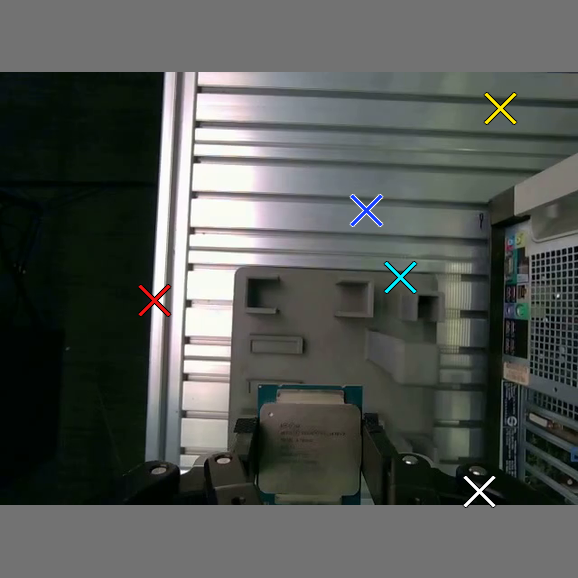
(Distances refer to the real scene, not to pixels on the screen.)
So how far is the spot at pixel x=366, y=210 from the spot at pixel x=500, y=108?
around 19.0 centimetres
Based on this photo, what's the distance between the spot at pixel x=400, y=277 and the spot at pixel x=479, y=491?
around 30.0 centimetres
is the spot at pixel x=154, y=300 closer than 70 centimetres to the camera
yes
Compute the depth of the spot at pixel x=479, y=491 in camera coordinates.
around 10.1 centimetres
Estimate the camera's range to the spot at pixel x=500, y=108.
around 39.5 centimetres
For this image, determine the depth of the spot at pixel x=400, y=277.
around 38.4 centimetres
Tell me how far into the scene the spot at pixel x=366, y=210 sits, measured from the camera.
around 39.3 centimetres
